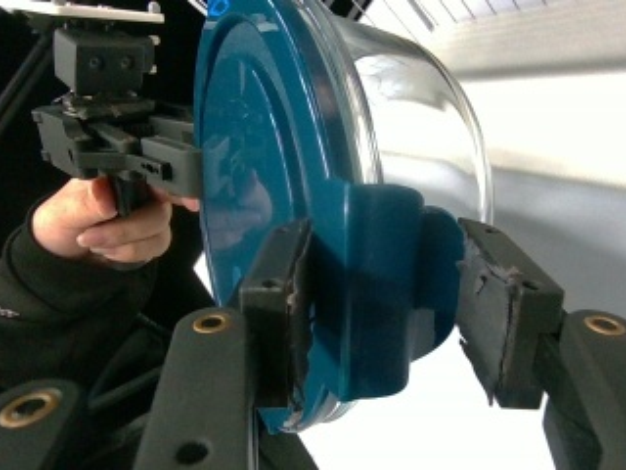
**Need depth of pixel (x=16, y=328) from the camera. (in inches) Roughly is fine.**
~13 inches

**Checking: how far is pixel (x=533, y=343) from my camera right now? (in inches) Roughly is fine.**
~3 inches

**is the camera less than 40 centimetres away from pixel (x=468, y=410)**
yes

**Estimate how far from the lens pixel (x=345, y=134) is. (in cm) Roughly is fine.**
~9 centimetres

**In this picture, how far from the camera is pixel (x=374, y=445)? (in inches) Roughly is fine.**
~11 inches

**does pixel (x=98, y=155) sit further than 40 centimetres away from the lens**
no

